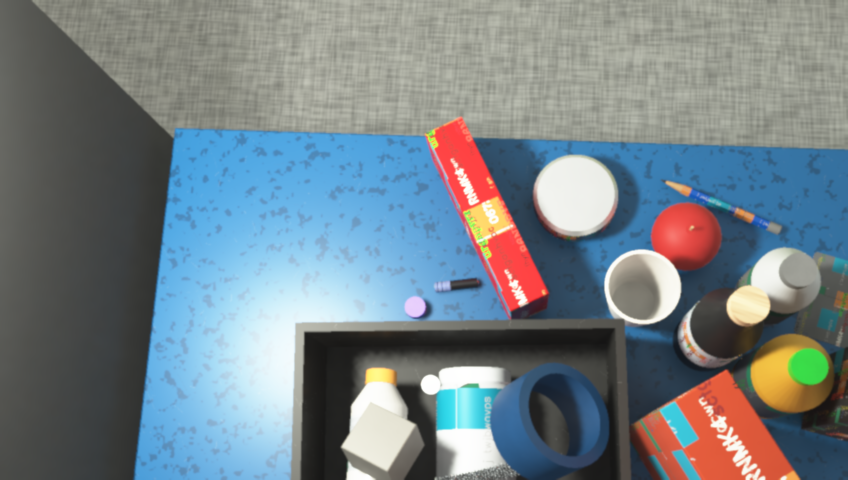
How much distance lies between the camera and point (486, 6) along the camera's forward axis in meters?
2.156

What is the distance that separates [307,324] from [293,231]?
0.566 ft

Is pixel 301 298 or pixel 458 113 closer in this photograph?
pixel 301 298

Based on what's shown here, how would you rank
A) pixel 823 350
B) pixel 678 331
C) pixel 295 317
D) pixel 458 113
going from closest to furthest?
1. pixel 823 350
2. pixel 678 331
3. pixel 295 317
4. pixel 458 113

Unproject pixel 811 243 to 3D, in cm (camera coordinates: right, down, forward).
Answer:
(39.0, 0.4, 107.7)

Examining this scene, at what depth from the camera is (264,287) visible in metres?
1.120

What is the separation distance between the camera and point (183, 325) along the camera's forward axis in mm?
1119

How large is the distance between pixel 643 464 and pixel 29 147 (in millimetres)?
638

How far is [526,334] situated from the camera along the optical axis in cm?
100.1

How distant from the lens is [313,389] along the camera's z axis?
102.2cm

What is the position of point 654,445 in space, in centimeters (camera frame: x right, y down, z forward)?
(19.2, 17.1, 89.3)

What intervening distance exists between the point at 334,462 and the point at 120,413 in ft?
0.773

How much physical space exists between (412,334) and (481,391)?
8.3 cm

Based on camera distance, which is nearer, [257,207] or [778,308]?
[778,308]

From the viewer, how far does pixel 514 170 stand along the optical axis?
1123 mm

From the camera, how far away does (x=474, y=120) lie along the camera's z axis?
6.907 feet

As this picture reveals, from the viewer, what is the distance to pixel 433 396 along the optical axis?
1.076m
